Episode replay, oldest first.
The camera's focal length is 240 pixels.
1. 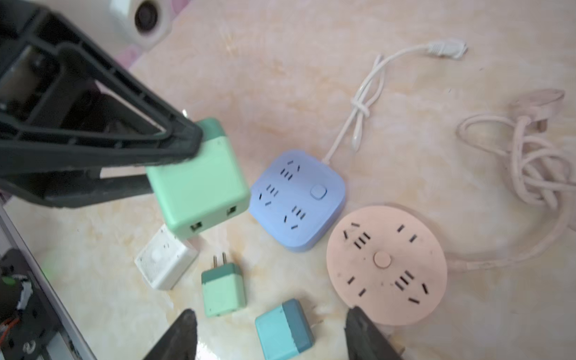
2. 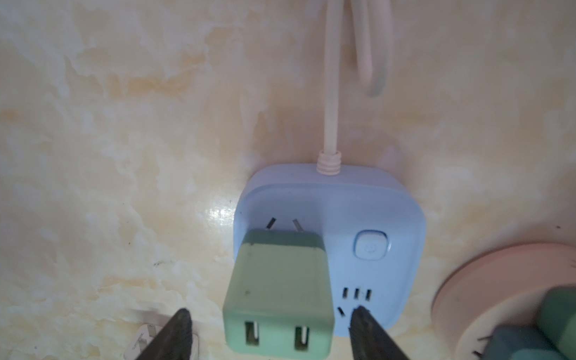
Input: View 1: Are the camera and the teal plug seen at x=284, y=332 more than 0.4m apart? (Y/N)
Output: N
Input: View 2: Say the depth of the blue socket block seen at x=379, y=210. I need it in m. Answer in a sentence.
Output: The depth of the blue socket block seen at x=379, y=210 is 0.115m.
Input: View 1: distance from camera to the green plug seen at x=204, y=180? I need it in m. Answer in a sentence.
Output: The image puts the green plug seen at x=204, y=180 at a depth of 0.105m.
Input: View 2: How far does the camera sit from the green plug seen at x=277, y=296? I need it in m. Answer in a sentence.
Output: The green plug seen at x=277, y=296 lies at roughly 0.085m from the camera.
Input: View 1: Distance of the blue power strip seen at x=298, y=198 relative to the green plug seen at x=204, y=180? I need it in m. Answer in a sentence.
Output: As the crow flies, the green plug seen at x=204, y=180 to the blue power strip seen at x=298, y=198 is 0.169m.
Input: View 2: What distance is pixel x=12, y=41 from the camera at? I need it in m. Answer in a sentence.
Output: The depth at pixel x=12, y=41 is 0.120m.
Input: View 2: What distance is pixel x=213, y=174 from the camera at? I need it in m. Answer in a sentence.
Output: Looking through the camera, pixel x=213, y=174 is about 0.144m away.
